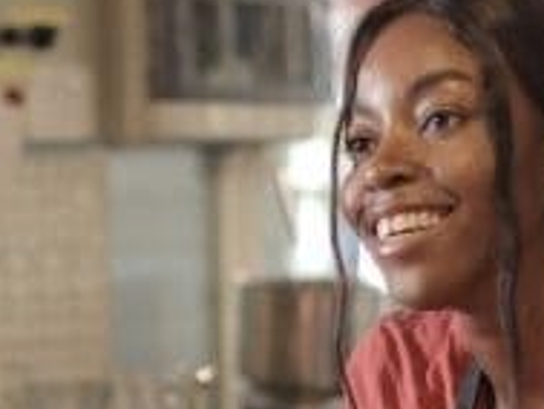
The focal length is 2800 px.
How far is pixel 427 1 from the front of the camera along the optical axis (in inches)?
102

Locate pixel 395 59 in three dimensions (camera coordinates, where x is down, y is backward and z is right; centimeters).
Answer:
(-13, -257, 11)

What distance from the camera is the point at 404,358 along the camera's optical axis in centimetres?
275

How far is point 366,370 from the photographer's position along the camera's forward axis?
2776 mm

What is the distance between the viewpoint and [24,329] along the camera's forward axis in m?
4.44

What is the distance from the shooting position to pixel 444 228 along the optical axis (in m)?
2.53

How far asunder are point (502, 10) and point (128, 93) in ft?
6.78

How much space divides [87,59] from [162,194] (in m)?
0.32

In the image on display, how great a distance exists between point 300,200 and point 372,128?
275 cm

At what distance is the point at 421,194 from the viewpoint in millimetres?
2519

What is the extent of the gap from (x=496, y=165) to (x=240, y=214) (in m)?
2.42

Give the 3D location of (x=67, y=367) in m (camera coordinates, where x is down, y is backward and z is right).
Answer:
(0.26, -4.54, -0.33)

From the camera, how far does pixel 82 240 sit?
4548mm

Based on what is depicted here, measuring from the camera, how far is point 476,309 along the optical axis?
2572mm

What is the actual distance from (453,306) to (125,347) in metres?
2.19

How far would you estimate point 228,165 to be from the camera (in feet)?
16.1

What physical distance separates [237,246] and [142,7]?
1.75 feet

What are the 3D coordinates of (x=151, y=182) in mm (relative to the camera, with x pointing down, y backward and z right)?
(-37, -4745, -205)
